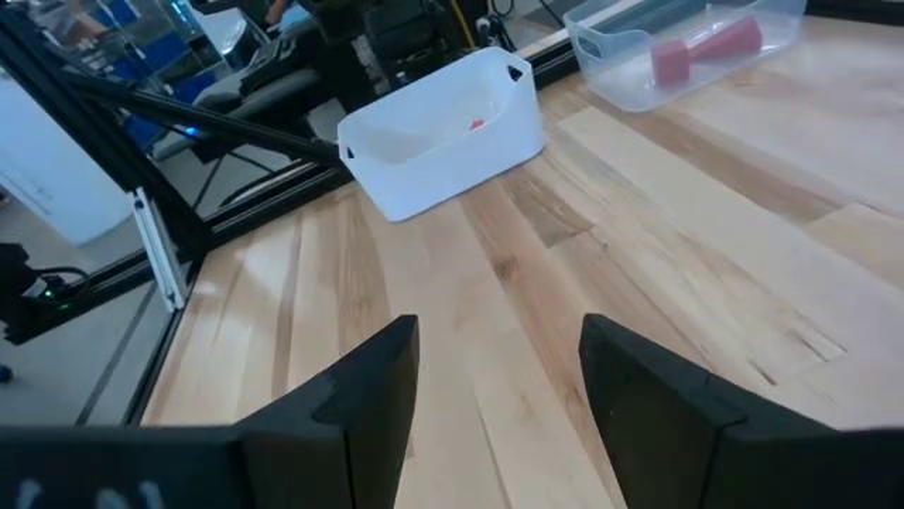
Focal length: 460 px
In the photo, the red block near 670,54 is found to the right of the gripper.
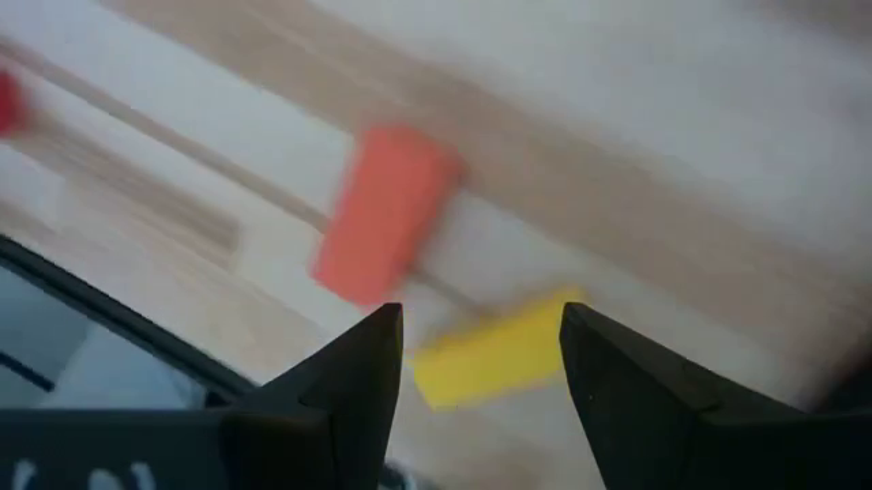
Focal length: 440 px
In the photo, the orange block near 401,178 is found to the left of the gripper.
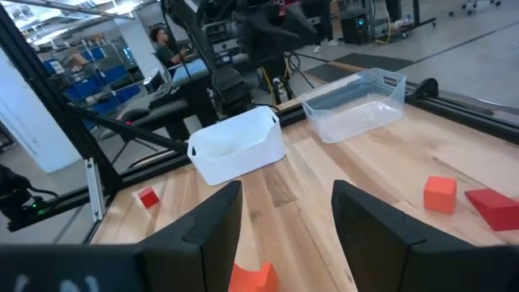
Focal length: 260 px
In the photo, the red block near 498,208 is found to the right of the gripper.
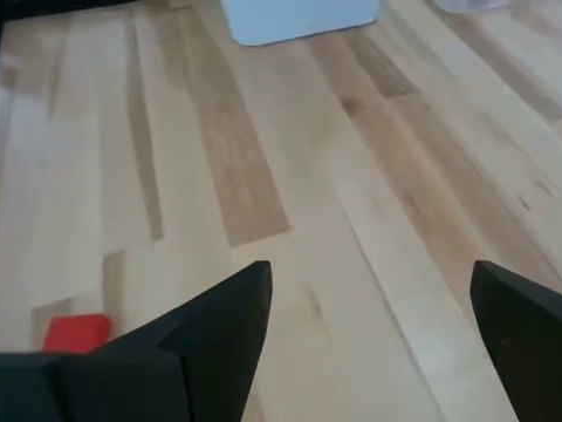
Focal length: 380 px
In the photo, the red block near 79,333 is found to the left of the gripper.
